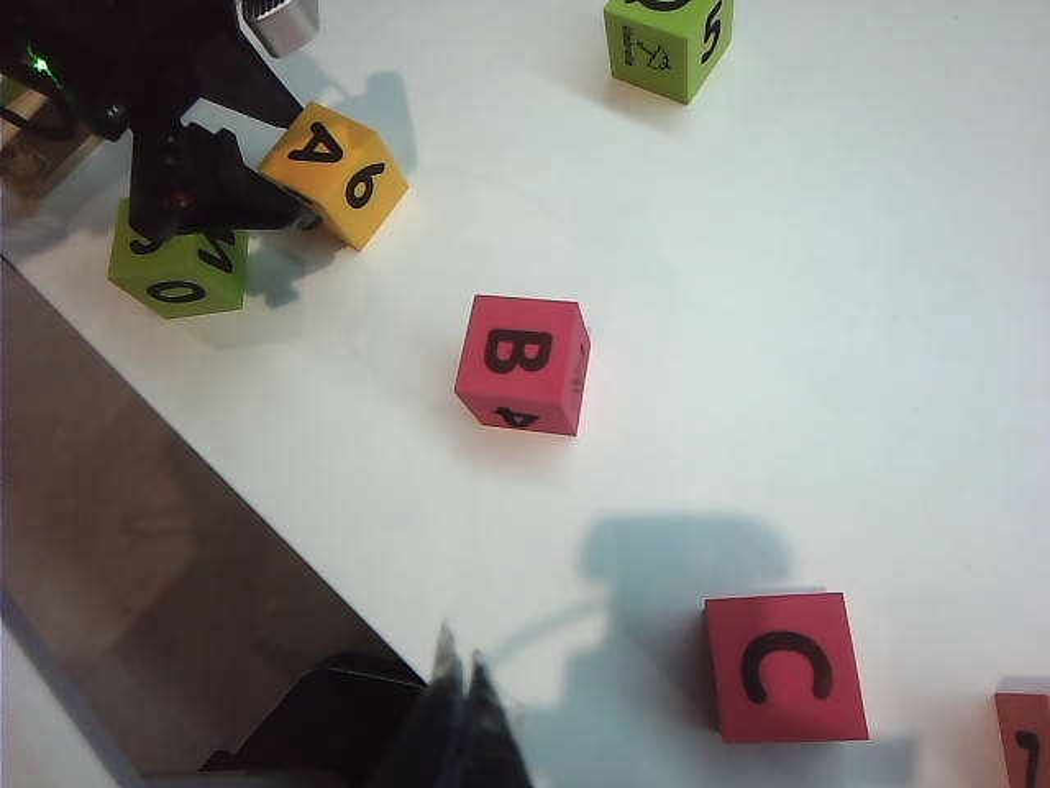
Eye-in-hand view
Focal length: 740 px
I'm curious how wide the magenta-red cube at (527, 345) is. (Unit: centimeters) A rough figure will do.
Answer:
6 cm.
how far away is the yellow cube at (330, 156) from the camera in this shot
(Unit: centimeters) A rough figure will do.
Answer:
40 cm.
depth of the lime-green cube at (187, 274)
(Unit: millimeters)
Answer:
403 mm.
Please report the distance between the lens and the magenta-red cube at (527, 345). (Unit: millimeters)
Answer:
341 mm.
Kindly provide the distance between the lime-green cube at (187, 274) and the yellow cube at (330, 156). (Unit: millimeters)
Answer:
100 mm.
